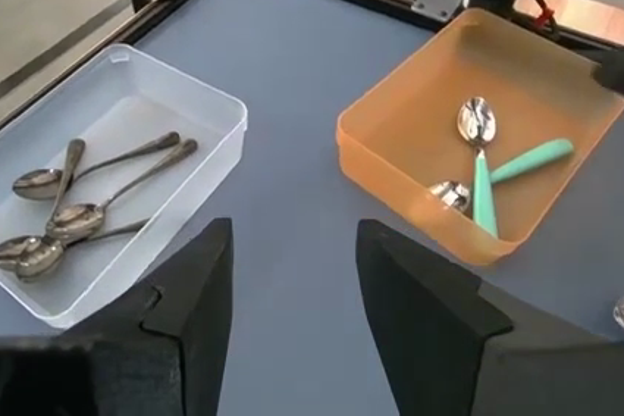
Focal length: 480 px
The orange tray is approximately 0.202 m in width.
Judging by eye, the all-metal spoon at pixel x=78, y=219 is 0.444 m from the camera.
Judging by eye, the orange tray is 0.561 m from the camera.
